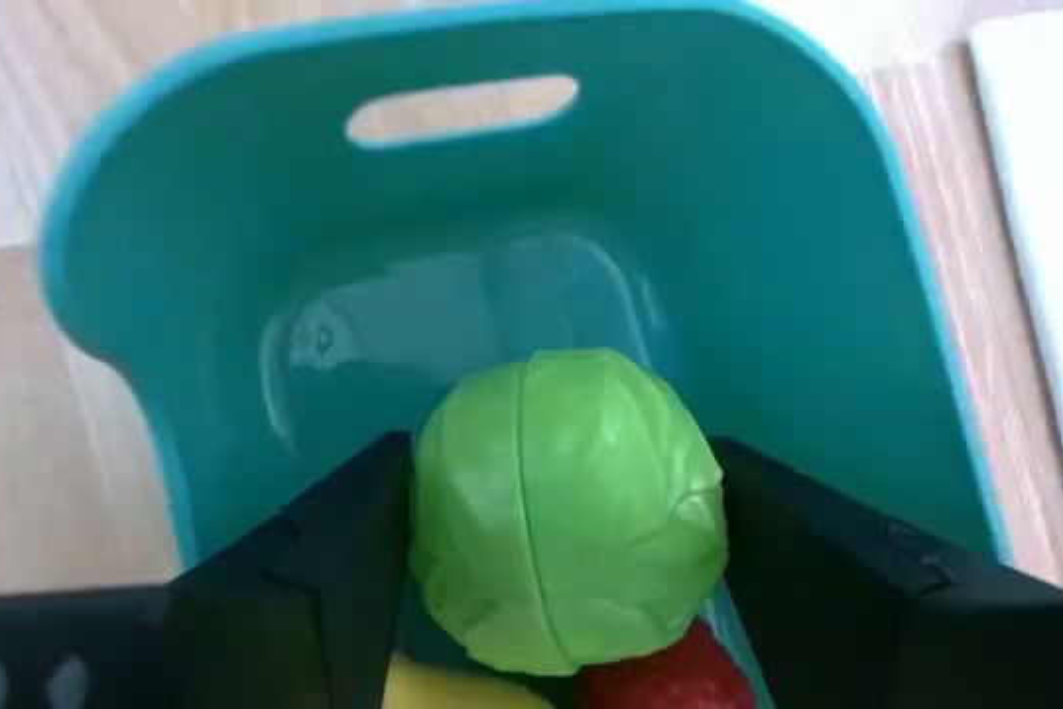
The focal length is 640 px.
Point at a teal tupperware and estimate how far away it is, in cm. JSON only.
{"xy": [298, 272], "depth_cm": 11.8}
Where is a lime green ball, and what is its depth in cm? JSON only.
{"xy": [569, 558], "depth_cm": 9.1}
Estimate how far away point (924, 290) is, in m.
0.09
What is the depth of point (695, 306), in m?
0.13
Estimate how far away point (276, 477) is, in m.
0.12
